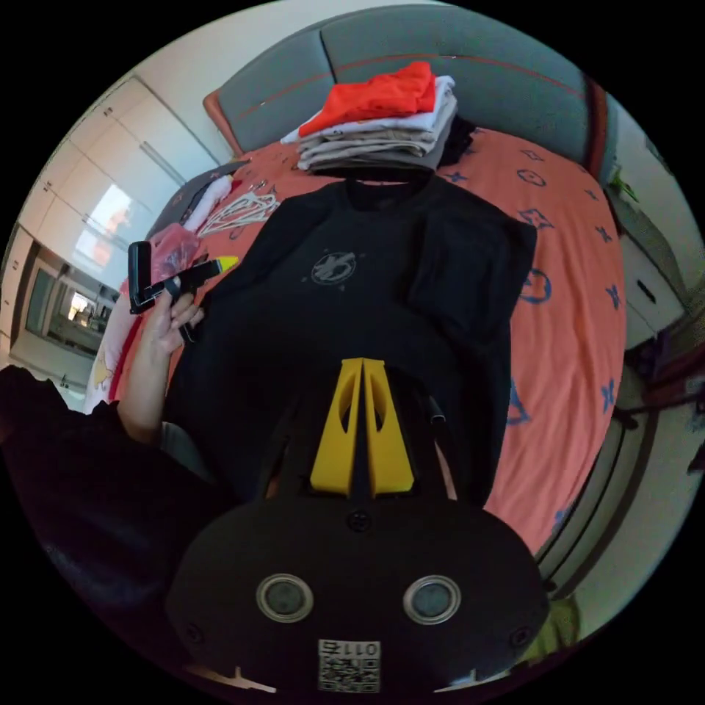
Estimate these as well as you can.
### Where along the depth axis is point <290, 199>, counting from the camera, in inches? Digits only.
17.9

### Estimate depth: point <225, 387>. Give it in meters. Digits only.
0.364

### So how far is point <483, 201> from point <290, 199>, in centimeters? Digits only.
48.0

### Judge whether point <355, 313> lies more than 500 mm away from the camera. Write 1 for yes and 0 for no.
0

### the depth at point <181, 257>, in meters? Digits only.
0.567

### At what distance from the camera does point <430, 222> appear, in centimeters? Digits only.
31.5

